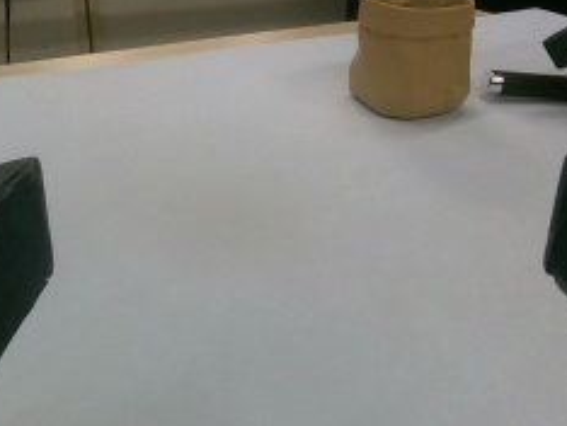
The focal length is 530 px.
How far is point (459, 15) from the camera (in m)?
0.338
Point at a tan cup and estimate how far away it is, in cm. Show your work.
Position in the image: (410, 64)
Opposite edges: (358, 50), (469, 58)
Apparent span = sqrt((469 - 358)^2 + (58 - 50)^2) = 111 px
Real span: about 7.5 cm
Depth = focal length * real span / apparent span = 530 * 7.5 / 111 = 35.8 cm
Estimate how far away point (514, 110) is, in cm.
38.7
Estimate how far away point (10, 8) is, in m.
1.375
